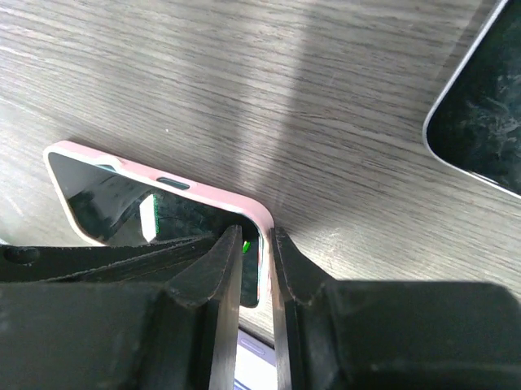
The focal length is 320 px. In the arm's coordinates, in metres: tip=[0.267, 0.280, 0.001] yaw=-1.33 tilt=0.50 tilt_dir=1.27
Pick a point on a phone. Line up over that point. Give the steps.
Phone: at (106, 207)
Going straight down, the gripper lands at: (255, 233)
Gap right in the picture ≈ -0.093 m
Gap up in the picture ≈ -0.013 m, after correcting for the viewing angle (in raw pixels, the point is above the landing spot)
Picture right, in the arm's axes = (cos(yaw), sin(yaw)) = (cos(-1.33), sin(-1.33)) = (0.238, -0.971)
Picture up, in the arm's axes = (-sin(yaw), cos(yaw)) = (0.971, 0.238)
Move = gap right · picture right + gap up · picture up = -0.093 · (0.238, -0.971) + (-0.013) · (0.971, 0.238) = (-0.035, 0.087) m
Goal = tip + move = (0.267, 0.280) + (-0.035, 0.087) = (0.232, 0.367) m
Distance to move = √((-0.035)² + 0.087²) = 0.094 m
Lined up before moving (within 0.02 m)? 0.094 ≥ 0.02, so no
